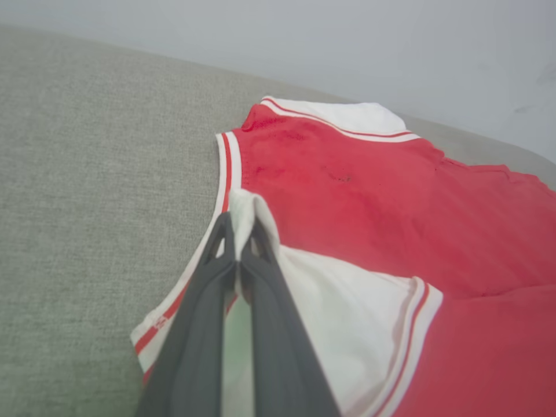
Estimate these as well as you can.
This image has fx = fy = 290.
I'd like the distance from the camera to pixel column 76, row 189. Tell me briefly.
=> Maybe 14.9 cm.
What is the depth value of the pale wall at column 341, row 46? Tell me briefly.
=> About 49.4 cm from the camera.
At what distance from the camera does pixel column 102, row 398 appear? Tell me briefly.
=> 10.2 cm.
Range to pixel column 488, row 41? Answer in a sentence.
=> The depth is 53.9 cm.
